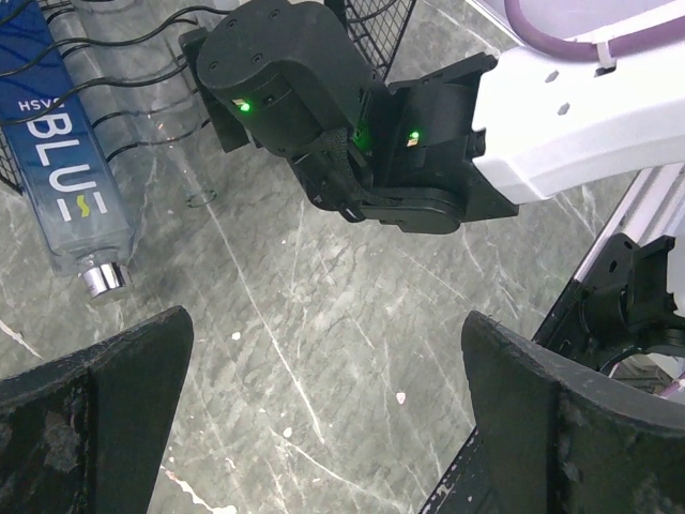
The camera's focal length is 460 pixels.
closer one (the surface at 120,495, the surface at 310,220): surface at 120,495
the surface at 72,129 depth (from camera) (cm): 36.2
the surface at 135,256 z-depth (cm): 41.4
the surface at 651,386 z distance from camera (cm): 47.2
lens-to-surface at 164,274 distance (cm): 41.4
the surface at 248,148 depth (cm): 46.1
